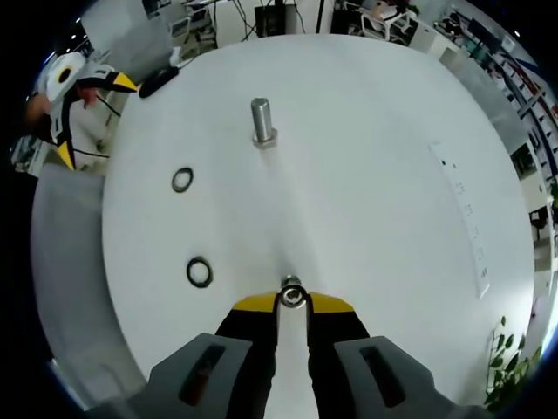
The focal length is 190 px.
### From where this photo was taken, how far away is the large bolt seen at (262, 120)?
[1] 17.7 cm [2] 70.8 cm [3] 44.6 cm [4] 28.1 cm
[1] 17.7 cm

### Tell which is farther away: the point at (306, 347) or the point at (349, 108).
[1] the point at (306, 347) [2] the point at (349, 108)
[2] the point at (349, 108)

### Give me the depth of the point at (372, 291).
[1] 10.1 cm [2] 17.5 cm [3] 53.1 cm [4] 30.5 cm
[2] 17.5 cm

